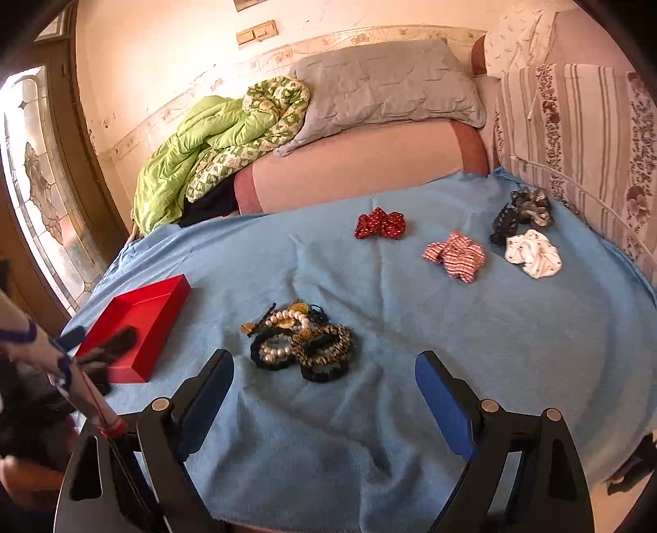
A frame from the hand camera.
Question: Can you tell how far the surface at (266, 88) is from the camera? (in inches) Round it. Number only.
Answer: 24

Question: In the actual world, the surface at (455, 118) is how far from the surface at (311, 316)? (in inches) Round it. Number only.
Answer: 29

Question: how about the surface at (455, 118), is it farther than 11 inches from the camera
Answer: Yes.

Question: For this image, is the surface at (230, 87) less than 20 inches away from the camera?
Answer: No.

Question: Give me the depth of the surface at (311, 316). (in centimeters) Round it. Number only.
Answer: 31

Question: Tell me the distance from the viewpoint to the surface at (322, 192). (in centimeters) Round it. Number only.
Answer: 70

